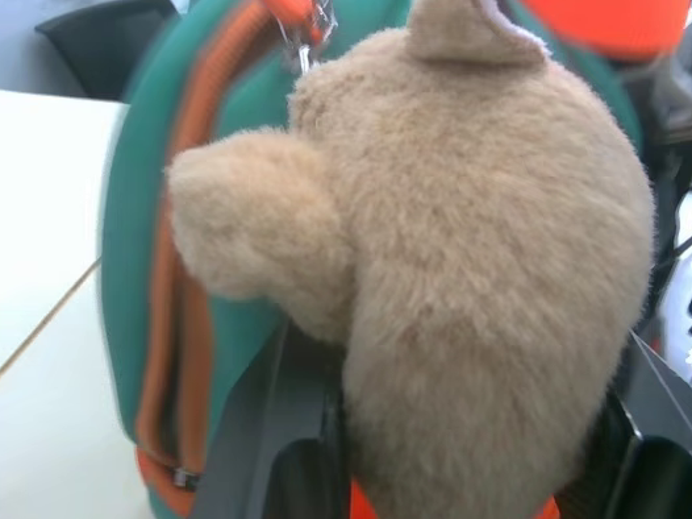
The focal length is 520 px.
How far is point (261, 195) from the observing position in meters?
0.066

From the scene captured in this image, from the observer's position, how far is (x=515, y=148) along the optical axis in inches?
2.49

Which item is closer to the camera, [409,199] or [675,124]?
[409,199]

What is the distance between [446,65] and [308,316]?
39 millimetres

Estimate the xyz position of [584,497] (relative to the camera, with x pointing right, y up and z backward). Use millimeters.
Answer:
(31, -31, -67)

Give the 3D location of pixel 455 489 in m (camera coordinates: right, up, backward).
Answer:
(0.013, -0.027, -0.062)

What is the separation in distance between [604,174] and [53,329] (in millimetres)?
371

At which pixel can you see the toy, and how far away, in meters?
[466, 306], 0.058 meters

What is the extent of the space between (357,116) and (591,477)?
0.057 metres

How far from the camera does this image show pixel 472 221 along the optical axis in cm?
6.1

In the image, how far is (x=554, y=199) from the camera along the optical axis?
61 mm

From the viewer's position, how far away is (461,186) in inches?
2.45

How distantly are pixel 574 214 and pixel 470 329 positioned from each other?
0.76 inches

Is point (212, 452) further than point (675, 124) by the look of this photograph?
No

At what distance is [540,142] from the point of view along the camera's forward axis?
6.3 centimetres

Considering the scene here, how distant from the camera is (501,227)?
60 millimetres

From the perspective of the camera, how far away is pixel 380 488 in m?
0.066
